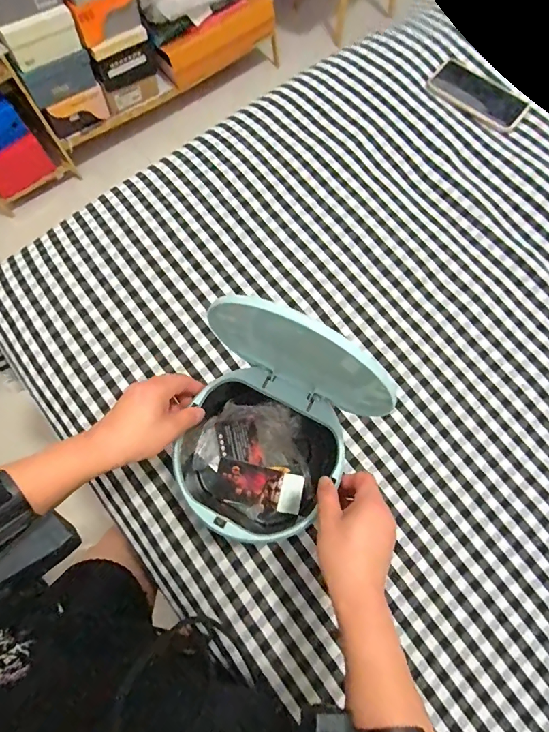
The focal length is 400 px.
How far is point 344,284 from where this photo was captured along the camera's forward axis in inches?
23.37

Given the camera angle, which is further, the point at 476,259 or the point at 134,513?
the point at 476,259

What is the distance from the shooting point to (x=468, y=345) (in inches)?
22.74

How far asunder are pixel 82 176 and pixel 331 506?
5.442 ft

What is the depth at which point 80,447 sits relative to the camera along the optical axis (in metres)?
0.357

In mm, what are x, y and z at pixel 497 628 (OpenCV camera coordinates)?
(268, 315, 482)

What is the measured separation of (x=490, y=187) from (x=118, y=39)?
51.86 inches

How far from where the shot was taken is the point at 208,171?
64.3cm

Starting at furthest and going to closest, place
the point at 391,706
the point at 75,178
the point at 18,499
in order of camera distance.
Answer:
1. the point at 75,178
2. the point at 18,499
3. the point at 391,706

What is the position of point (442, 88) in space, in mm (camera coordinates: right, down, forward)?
(290, -479, 693)

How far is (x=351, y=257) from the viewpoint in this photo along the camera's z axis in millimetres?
606

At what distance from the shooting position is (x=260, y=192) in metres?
0.634

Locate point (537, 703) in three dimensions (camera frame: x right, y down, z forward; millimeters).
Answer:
(305, 391, 466)

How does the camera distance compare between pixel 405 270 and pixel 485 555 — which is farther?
pixel 405 270

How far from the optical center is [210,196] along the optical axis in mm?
625

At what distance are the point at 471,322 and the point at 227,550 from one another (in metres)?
0.458

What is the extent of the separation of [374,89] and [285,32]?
58.70 inches

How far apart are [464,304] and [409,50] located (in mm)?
489

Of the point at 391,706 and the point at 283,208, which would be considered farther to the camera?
the point at 283,208

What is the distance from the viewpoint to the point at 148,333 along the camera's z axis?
56.6 centimetres

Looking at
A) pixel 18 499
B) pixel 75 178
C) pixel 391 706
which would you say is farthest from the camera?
pixel 75 178

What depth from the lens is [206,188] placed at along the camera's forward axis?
63.1 cm

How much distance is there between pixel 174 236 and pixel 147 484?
35.5cm
